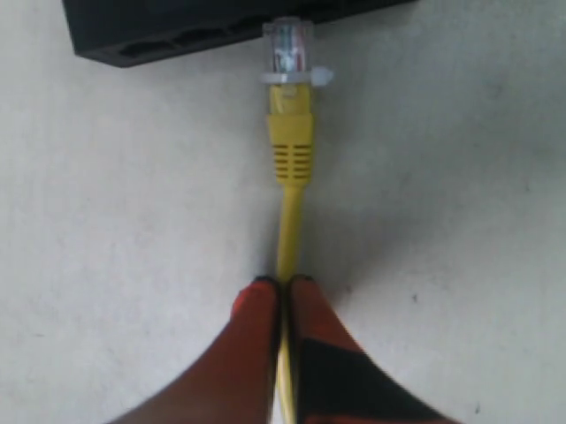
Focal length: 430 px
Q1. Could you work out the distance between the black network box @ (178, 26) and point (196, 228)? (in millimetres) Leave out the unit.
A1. 57

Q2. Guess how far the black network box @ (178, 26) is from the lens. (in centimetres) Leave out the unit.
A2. 9.9

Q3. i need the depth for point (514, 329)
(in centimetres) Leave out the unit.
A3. 12.1

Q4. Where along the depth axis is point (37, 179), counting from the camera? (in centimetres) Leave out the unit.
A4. 13.4

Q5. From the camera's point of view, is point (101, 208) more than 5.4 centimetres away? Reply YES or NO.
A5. YES

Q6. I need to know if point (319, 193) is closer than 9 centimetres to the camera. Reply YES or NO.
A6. NO

